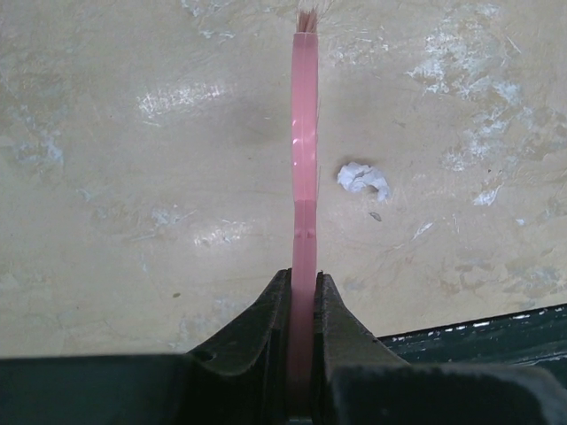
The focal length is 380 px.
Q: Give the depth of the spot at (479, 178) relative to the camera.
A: Estimated at 35.2 cm.
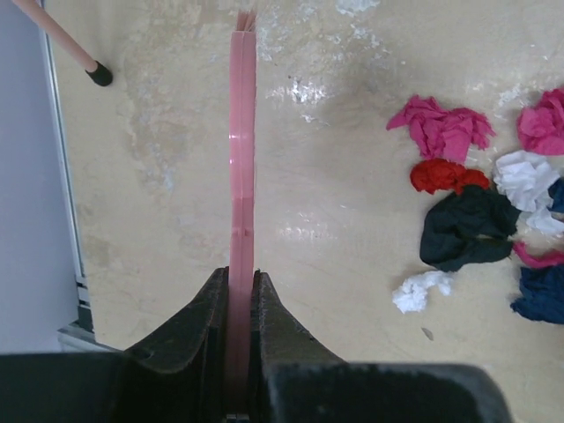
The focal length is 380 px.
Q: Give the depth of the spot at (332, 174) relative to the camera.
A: Estimated at 34.2 cm.
